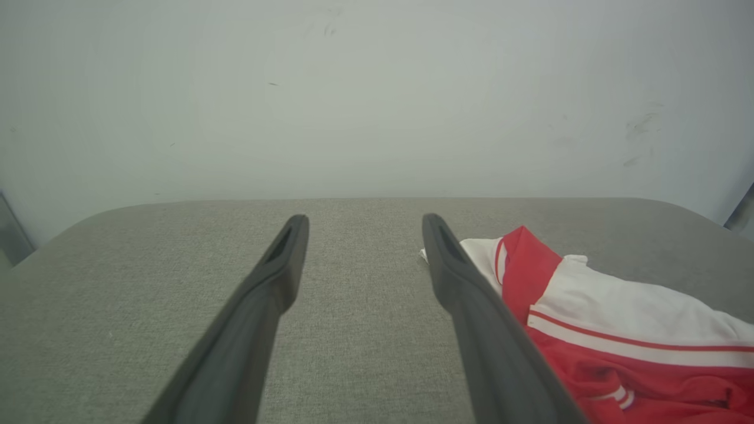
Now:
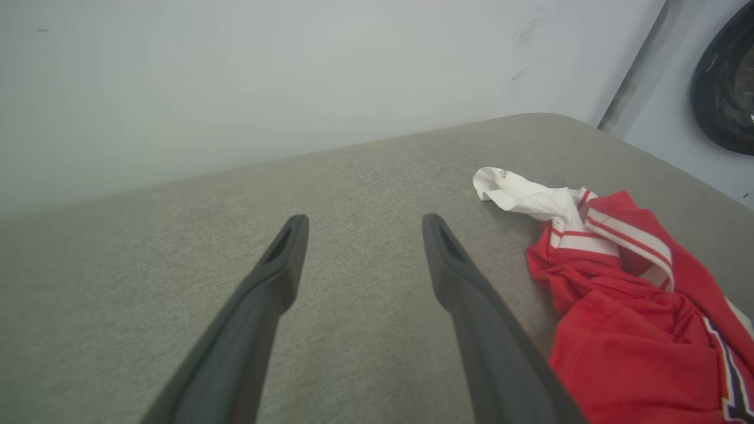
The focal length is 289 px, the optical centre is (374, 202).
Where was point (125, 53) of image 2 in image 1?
[319, 108]
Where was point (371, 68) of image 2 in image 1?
[489, 139]
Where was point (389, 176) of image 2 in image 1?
[504, 224]
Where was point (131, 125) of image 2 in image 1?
[305, 156]
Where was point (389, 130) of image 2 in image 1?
[495, 193]
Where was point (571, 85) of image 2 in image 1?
[690, 179]
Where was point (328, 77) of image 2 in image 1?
[453, 142]
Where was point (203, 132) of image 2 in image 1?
[350, 170]
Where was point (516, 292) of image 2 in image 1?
hidden
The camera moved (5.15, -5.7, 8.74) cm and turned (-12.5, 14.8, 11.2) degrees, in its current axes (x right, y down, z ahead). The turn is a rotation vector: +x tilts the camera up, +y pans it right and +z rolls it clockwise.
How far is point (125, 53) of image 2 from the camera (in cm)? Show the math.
In image 1: (319, 108)
Lens distortion: too large to triangulate
Depth: about 37.4 cm
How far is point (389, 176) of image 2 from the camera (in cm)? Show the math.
In image 1: (504, 224)
Lens distortion: small
With the camera's turn undone = (504, 224) rotated by (12.5, -14.8, -11.2) degrees = (419, 144)
Disparity in y = 144 - 176 = -32 px
Pixels from centre = 144 - 202 = -58 px
Depth = (focal length * move down - pixels from centre * move ahead) / disparity = (289 * (-5.7) - (-58) * 8.74) / (-32) = (-1647.3 - (-506.92)) / (-32) = -1140.38 / (-32) = 35.6 cm
